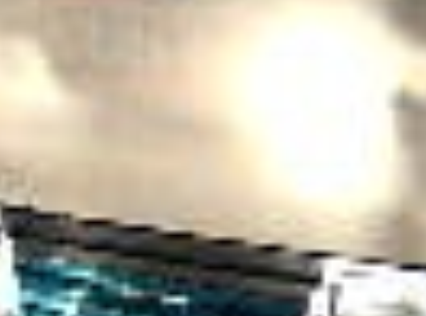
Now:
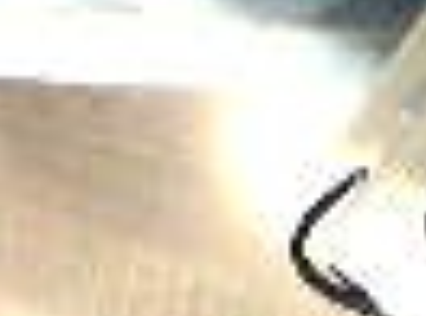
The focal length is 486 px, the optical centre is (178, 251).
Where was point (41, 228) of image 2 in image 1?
[121, 18]
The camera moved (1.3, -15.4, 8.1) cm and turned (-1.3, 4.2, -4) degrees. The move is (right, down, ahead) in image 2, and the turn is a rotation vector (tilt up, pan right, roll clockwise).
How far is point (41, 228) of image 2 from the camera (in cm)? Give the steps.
Same point in image 1: (121, 18)
Lens distortion: too large to triangulate
Depth ≈ 21.5 cm
